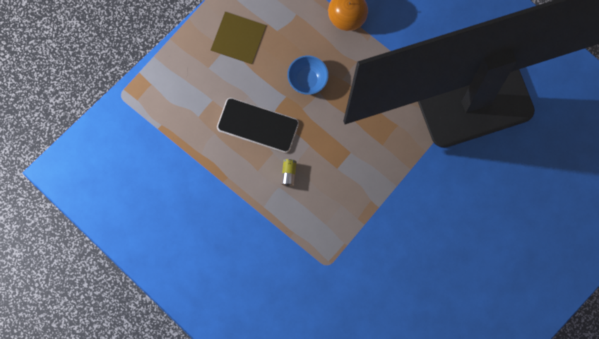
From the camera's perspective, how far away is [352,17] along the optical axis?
266.0 centimetres

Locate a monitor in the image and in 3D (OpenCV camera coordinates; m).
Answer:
[472,70], at (0.325, -0.185, 2.491)

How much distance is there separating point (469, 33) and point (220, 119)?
620mm

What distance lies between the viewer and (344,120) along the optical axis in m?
2.542

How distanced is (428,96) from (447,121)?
129 millimetres

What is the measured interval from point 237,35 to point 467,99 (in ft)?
1.594

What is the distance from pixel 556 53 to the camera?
2574mm

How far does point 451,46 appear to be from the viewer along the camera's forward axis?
2.288m

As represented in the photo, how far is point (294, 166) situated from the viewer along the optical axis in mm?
2626

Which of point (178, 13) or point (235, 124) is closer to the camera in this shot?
point (235, 124)

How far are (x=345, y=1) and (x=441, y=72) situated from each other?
33.0 centimetres

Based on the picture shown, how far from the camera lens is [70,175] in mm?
2629

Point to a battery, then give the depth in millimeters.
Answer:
(288, 172), 2619 millimeters

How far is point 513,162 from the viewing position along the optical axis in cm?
266.7

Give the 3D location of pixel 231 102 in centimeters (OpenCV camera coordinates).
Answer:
(-13.7, -13.4, 266.9)

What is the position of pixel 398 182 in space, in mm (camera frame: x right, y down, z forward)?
(197, 26, 2648)

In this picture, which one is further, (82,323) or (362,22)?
(82,323)

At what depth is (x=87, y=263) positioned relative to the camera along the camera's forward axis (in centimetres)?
329.2

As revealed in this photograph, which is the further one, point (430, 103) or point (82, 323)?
point (82, 323)
